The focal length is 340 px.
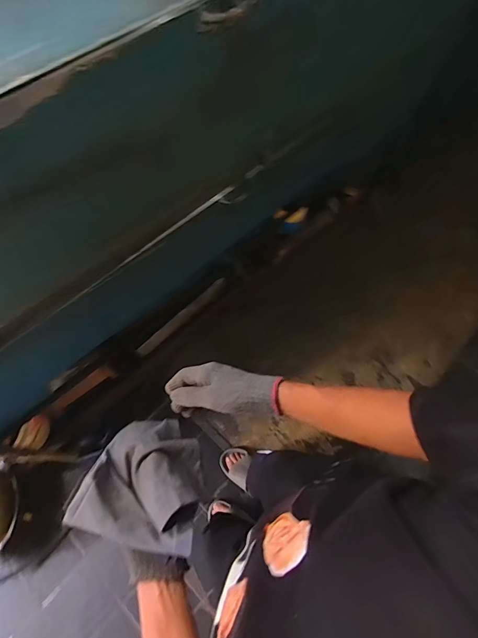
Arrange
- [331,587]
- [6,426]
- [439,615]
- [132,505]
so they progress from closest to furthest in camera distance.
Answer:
[439,615] < [331,587] < [132,505] < [6,426]

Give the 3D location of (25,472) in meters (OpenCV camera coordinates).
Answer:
(-0.833, 0.600, 1.327)

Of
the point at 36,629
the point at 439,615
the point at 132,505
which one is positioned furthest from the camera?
the point at 36,629

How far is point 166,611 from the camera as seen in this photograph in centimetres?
42.5

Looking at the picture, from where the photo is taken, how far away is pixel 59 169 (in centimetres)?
66.8

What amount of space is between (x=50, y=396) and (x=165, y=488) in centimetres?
85.9

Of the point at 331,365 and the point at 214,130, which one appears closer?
the point at 214,130

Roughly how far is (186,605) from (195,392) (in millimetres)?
269

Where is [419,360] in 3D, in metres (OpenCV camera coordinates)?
(0.798, 0.184, 1.504)

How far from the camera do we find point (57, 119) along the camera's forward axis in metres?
0.635

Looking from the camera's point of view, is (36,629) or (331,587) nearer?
(331,587)

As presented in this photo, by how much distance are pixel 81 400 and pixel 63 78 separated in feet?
3.697

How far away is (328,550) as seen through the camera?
0.270 meters

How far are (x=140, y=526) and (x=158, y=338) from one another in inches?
39.44

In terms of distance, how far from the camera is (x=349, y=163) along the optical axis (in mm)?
1538

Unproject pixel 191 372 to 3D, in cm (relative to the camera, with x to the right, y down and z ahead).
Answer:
(-7.3, 8.2, 52.5)

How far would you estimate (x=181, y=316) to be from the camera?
1439 millimetres

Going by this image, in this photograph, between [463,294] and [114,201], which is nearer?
[114,201]

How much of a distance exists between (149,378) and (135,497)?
93.7 centimetres

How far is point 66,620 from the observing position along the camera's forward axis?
1217 mm

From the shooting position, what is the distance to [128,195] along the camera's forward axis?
721 mm

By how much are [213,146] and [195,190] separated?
9.5 centimetres

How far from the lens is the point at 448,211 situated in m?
1.261
